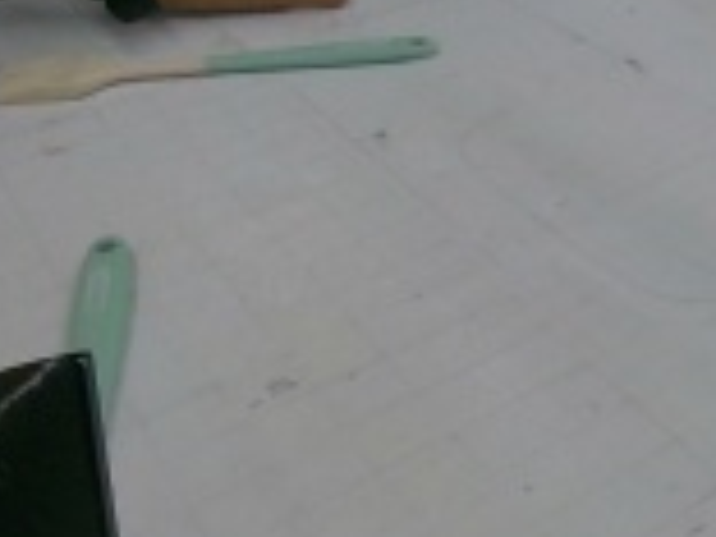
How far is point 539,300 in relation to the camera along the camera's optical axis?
1.040 ft

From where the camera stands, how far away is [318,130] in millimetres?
422

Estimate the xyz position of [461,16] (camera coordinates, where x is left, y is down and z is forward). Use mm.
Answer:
(-52, -122, 494)

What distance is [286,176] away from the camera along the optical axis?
0.397 meters

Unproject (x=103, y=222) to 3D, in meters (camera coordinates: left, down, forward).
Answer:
(0.093, -0.016, 0.388)

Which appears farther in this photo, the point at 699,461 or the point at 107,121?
the point at 107,121

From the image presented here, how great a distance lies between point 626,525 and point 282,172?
0.211 m

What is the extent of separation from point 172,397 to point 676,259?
0.167 meters

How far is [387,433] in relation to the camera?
28.0 cm

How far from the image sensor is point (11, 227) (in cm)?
39.4

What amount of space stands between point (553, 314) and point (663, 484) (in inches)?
2.97

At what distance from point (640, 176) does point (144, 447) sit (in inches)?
7.87

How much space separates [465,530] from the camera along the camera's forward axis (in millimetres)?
249

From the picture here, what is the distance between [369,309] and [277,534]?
91 mm

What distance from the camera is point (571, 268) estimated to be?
0.327m

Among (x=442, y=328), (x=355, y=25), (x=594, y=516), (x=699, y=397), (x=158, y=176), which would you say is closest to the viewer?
(x=594, y=516)

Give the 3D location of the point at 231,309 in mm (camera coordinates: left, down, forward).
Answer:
(40, 14, 335)

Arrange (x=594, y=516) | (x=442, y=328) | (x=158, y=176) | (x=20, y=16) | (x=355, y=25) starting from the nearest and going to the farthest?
(x=594, y=516) < (x=442, y=328) < (x=158, y=176) < (x=355, y=25) < (x=20, y=16)

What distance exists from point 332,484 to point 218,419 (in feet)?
0.146

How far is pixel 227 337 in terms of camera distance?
324 millimetres

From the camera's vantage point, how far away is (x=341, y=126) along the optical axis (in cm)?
42.4

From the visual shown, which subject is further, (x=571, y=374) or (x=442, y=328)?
(x=442, y=328)

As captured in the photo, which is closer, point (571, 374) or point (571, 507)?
point (571, 507)
